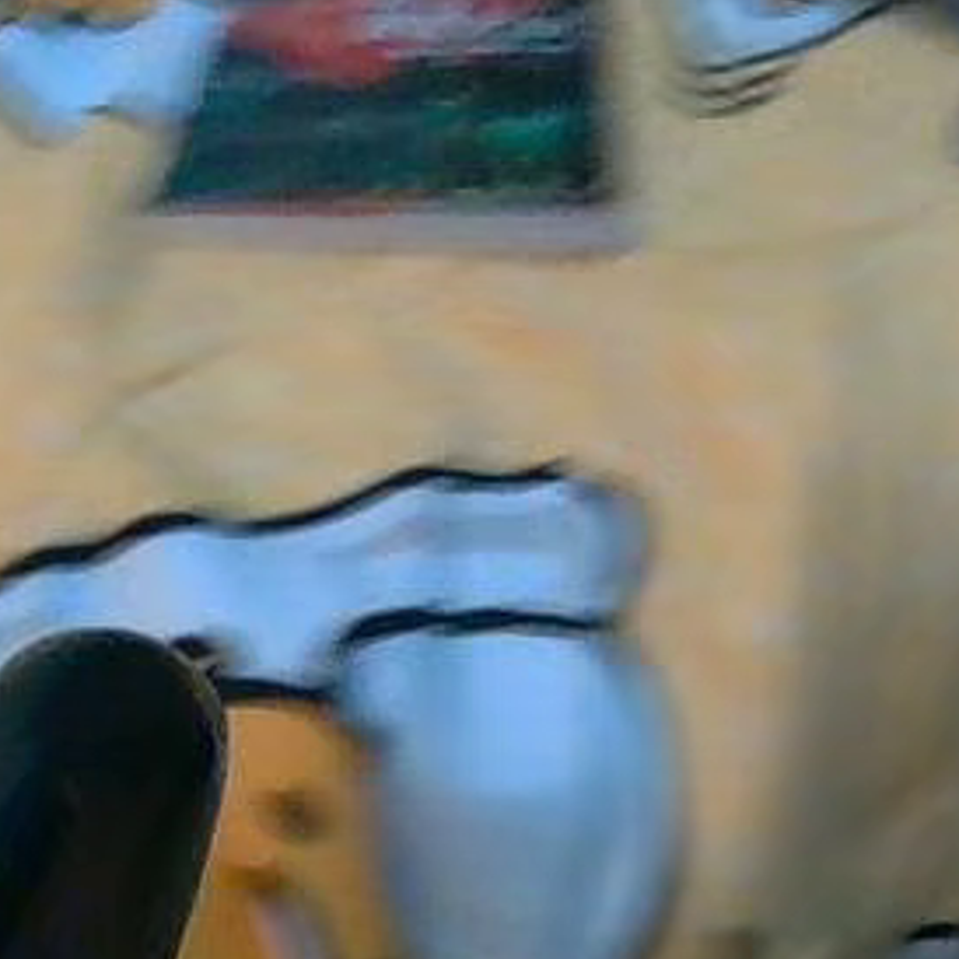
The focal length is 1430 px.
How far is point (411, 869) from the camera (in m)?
0.314
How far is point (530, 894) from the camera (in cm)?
32.4
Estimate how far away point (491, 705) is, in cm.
32.6
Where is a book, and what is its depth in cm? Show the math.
Pixel: (397, 85)
Endpoints: (201, 99), (600, 99)
Size in the image = 600 - 201 = 399 px
True size ≈ 13.2 cm
Depth = focal length · true size / size in the image = 1430 · 13.2 / 399 = 47.3 cm
